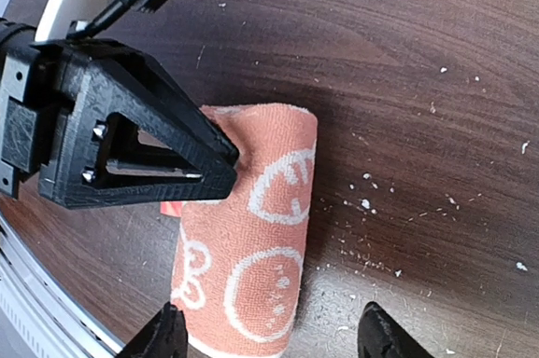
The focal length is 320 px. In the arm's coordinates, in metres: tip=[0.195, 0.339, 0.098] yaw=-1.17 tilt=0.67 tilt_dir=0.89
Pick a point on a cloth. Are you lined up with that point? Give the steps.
Cloth: pixel (243, 242)
Spot straight below the gripper: (323, 269)
Offset right in the image ≈ -0.027 m
Offset up in the image ≈ 0.021 m
Image right, in the arm's axes = (cos(yaw), sin(yaw)) = (cos(-1.17), sin(-1.17)) = (0.390, -0.921)
Image up, in the arm's axes = (-sin(yaw), cos(yaw)) = (0.921, 0.390)
Move = offset right × image right + offset up × image up = -0.027 × (0.390, -0.921) + 0.021 × (0.921, 0.390) = (0.009, 0.033) m
Target = tip + move = (0.195, 0.339) + (0.009, 0.033) = (0.204, 0.372) m
Length of the move = √(0.009² + 0.033²) = 0.034 m
Lined up (within 0.02 m)? 0.034 ≥ 0.02, so no
